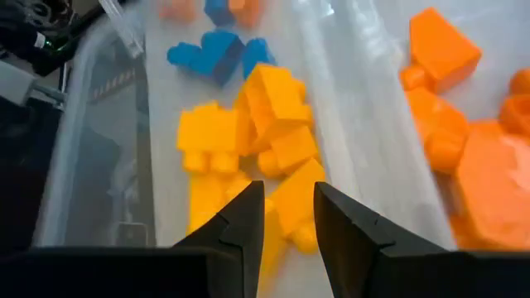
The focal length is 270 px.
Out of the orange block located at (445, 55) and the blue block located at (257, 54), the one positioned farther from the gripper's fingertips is the blue block.
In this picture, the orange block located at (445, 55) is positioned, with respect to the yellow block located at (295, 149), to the right.
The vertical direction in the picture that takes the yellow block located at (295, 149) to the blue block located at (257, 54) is up.
